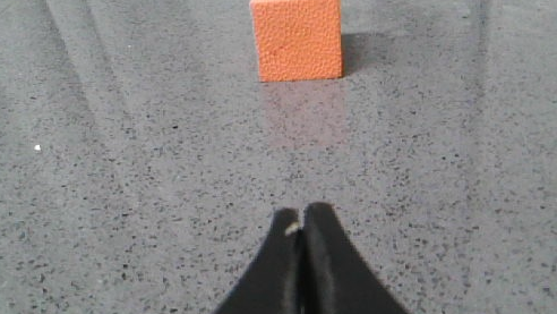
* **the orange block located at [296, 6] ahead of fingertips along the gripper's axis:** 26.8 cm
